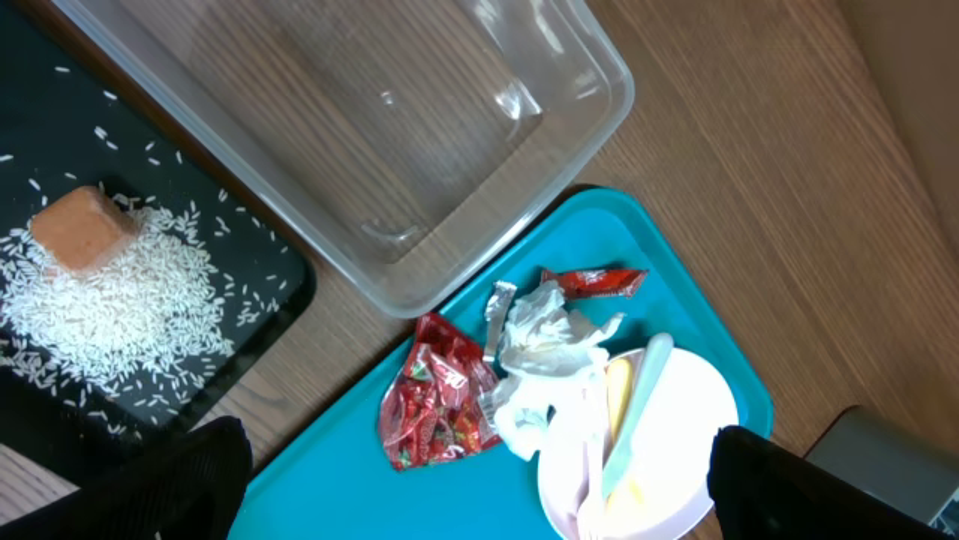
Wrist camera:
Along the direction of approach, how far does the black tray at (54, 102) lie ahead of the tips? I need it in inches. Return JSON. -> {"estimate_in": 9}
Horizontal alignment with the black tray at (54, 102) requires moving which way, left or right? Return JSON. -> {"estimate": "left"}
